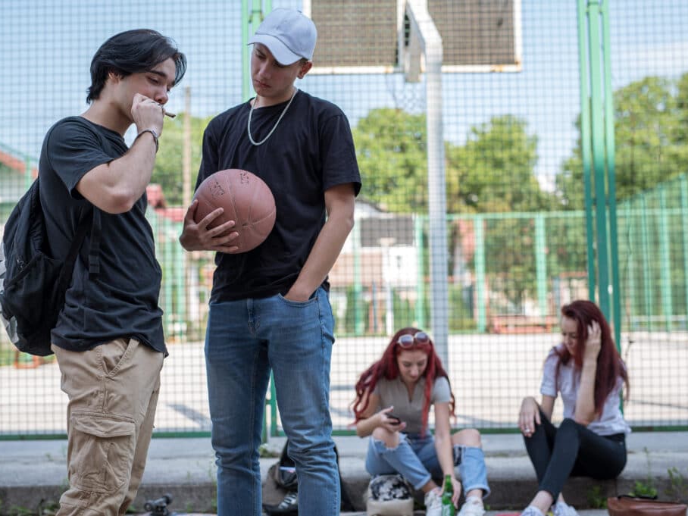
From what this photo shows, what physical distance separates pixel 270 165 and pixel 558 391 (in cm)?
271

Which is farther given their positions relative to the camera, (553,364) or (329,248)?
(553,364)

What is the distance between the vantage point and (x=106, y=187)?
7.39 feet

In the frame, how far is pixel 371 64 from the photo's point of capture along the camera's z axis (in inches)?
248

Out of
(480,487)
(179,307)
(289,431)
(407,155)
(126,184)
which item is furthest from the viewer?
(179,307)

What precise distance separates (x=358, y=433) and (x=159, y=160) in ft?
34.8

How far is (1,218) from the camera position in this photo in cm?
1000

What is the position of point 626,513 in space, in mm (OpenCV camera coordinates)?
(1397, 1264, 3876)

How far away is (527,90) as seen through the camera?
5874 mm

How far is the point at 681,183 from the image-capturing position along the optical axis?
16.4 m

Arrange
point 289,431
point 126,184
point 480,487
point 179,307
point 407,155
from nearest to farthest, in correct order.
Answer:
point 126,184
point 289,431
point 480,487
point 407,155
point 179,307

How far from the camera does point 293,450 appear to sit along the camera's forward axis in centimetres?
272

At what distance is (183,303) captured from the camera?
14.8 meters

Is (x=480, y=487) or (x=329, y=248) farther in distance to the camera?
(x=480, y=487)

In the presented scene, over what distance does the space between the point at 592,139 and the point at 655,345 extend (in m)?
11.6

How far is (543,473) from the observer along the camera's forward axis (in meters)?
4.27

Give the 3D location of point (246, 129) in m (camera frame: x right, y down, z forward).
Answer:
(-0.36, -0.48, 2.92)

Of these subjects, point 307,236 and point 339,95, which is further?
point 339,95

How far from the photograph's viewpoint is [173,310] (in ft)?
49.5

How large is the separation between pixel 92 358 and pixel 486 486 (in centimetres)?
262

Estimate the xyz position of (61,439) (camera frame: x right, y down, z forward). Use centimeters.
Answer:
(-195, 125, 541)

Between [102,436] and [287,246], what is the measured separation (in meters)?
0.89

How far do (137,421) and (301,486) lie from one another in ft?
2.17
